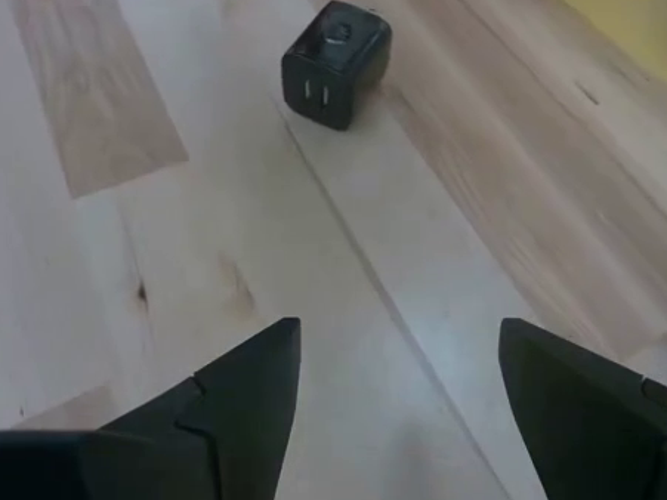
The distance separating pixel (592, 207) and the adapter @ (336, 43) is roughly 123 mm.
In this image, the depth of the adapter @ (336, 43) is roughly 187 mm.
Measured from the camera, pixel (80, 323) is 165 mm away.
